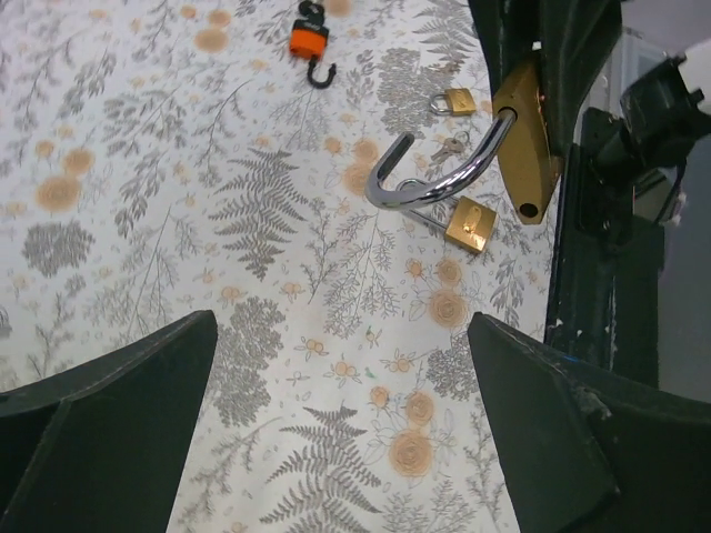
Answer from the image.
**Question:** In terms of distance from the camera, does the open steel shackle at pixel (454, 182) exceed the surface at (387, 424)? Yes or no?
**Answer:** no

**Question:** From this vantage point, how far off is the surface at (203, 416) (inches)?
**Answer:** 14.9 inches

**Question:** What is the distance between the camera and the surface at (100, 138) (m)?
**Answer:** 0.464 meters

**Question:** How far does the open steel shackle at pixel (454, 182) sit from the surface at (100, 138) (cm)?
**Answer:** 43.9 centimeters

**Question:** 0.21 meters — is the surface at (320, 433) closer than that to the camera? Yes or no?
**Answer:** no

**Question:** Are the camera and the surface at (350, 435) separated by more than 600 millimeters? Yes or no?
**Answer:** no

